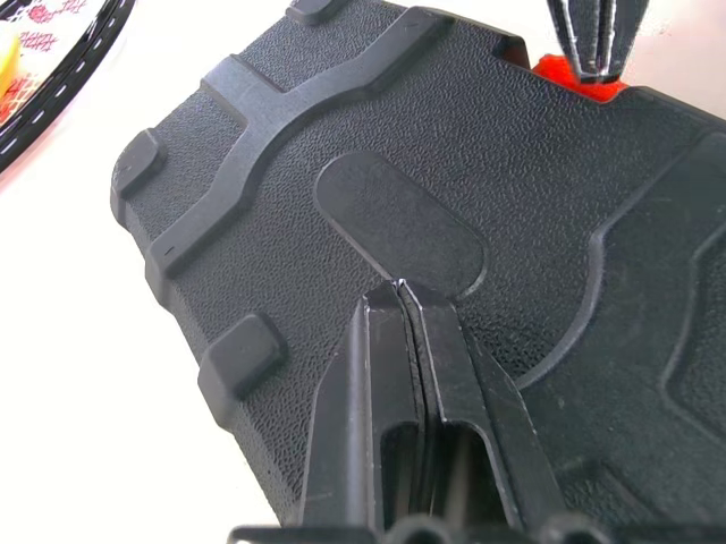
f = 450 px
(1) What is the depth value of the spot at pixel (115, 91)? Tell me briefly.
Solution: About 0.324m.
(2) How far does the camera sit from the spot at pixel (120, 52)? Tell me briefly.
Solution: Around 0.349m.
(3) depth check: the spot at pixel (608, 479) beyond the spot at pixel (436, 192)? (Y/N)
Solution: N
